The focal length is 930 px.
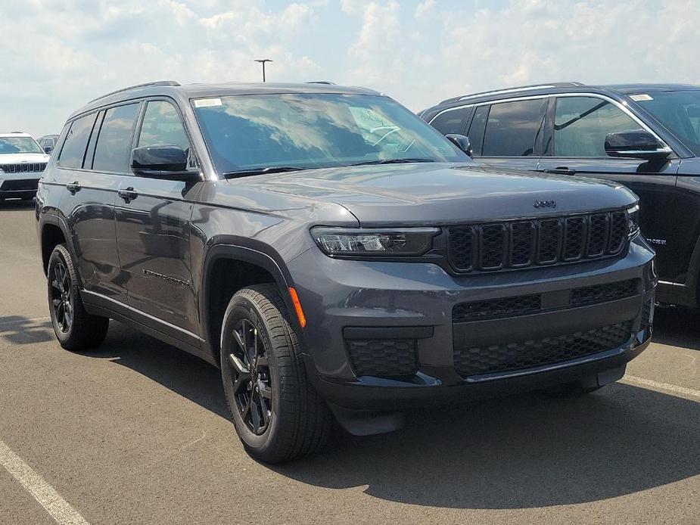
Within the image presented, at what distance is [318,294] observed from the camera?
3801 millimetres

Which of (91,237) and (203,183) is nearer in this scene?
(203,183)

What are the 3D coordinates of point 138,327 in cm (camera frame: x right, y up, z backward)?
(-130, -40, -570)

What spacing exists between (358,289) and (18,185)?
20.3 metres

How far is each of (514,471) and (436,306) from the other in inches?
36.5

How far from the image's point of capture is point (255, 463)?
433 cm

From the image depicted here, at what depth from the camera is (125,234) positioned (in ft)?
18.2

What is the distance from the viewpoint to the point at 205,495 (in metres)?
3.95

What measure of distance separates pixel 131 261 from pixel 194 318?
2.88 feet

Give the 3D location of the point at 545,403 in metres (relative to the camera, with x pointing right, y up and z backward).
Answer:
(1.07, -0.77, -5.10)

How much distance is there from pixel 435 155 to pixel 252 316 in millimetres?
1793

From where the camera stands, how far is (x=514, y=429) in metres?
4.67

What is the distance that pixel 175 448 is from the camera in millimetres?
4586

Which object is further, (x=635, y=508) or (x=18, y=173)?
(x=18, y=173)

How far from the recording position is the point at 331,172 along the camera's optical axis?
4.78 metres

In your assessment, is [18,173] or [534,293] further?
[18,173]

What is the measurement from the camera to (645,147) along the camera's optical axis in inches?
256

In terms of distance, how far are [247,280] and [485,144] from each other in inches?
160

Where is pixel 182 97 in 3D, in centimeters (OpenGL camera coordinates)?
(-95, 94, -531)

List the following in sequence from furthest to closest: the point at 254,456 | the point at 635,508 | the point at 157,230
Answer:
the point at 157,230 → the point at 254,456 → the point at 635,508

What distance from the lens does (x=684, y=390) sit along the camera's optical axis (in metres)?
5.28

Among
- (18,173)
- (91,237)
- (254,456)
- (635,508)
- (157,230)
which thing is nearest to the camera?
(635,508)

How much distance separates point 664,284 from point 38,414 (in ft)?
13.7
